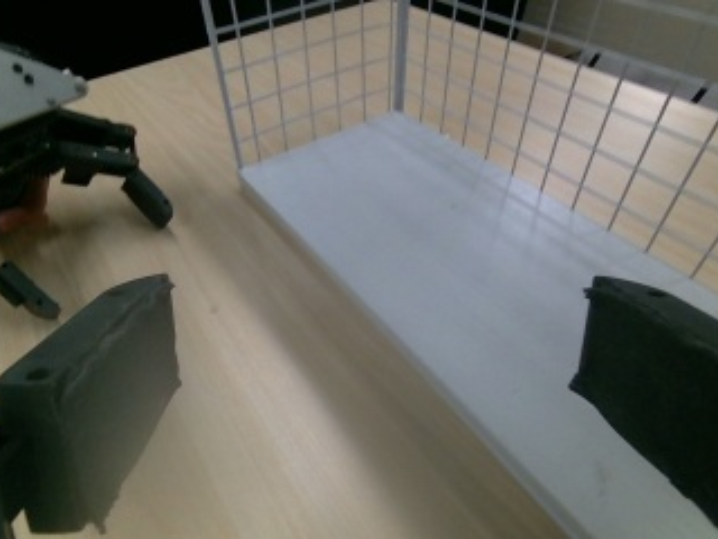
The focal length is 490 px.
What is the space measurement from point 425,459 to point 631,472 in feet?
0.270

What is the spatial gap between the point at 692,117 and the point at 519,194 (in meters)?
0.217

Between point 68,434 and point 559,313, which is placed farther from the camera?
point 559,313

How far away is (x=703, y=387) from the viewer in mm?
72

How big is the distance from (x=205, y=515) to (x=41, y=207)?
9.79 inches

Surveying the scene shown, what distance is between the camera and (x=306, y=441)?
227 millimetres

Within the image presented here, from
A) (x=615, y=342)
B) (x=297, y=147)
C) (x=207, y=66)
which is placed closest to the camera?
(x=615, y=342)

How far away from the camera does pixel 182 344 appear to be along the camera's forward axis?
26.9 cm

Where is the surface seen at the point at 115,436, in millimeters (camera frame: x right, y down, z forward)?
(-38, 26, 74)

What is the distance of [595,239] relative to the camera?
0.987ft

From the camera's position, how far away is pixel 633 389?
0.085 m

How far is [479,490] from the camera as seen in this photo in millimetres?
211

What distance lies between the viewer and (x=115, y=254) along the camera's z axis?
12.79 inches

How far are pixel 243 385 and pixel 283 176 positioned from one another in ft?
0.555

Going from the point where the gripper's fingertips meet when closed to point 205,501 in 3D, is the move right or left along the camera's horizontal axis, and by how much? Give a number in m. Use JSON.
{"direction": "left", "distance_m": 0.070}

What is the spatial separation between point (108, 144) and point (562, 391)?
31.8 centimetres

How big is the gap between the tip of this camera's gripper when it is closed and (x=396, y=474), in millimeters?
132

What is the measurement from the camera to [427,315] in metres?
0.260

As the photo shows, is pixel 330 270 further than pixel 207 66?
No

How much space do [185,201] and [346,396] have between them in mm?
211

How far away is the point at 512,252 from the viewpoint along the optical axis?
29.3cm

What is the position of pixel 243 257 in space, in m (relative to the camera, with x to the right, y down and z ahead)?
(-0.077, -0.008, 0.319)

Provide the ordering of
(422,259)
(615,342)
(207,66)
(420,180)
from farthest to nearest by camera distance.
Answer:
1. (207,66)
2. (420,180)
3. (422,259)
4. (615,342)

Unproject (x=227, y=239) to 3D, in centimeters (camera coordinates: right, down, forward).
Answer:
(-9.1, -2.1, 33.4)

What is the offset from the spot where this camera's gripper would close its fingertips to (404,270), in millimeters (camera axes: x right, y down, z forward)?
(23, -8, 172)

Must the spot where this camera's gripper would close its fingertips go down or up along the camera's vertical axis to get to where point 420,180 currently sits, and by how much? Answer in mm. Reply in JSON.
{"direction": "up", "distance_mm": 72}

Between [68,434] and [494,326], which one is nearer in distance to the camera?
[68,434]
